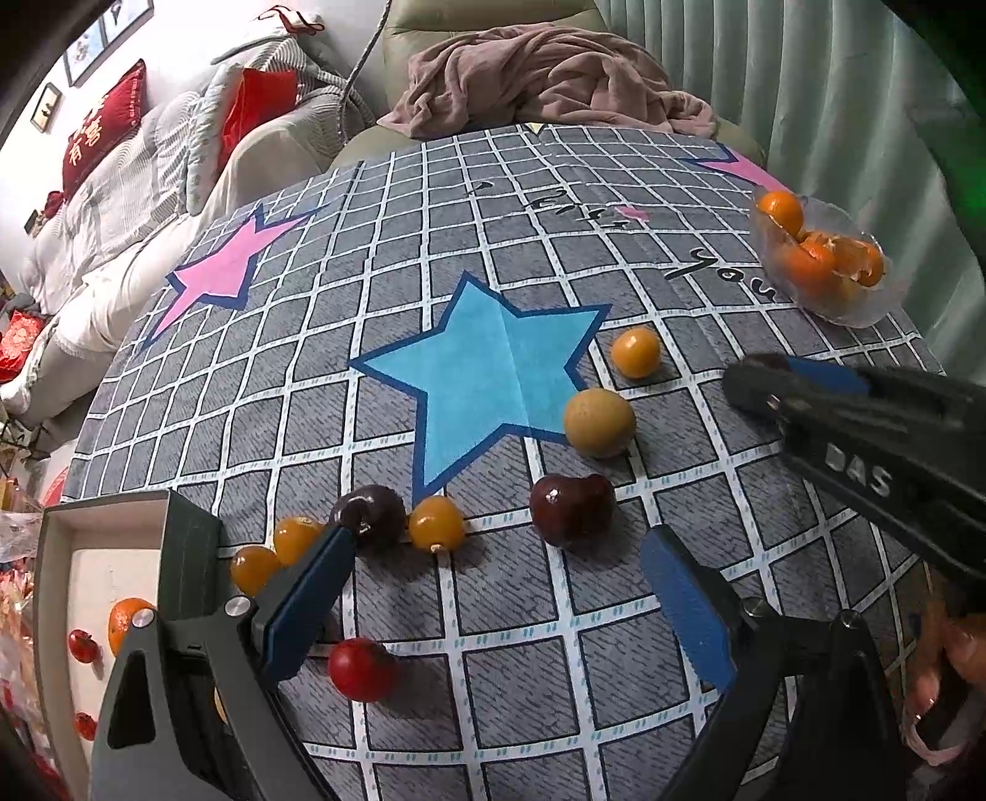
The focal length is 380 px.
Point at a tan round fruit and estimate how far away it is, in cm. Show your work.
Location: (598, 422)
Opposite edges: (590, 388), (609, 458)
Span in the image = √((609 - 590)² + (458 - 388)²) = 73 px
Actual span ≈ 2.6 cm
Depth = focal length · actual span / span in the image = 380 · 2.6 / 73 = 13.5 cm
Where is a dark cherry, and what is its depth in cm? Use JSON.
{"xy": [573, 507], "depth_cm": 11.6}
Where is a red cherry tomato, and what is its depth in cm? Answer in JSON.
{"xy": [360, 670], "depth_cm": 9.4}
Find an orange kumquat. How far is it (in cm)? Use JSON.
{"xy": [635, 352], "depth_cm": 15.3}
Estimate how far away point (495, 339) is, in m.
0.184
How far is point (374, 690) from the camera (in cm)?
9.4
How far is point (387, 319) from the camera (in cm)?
20.1
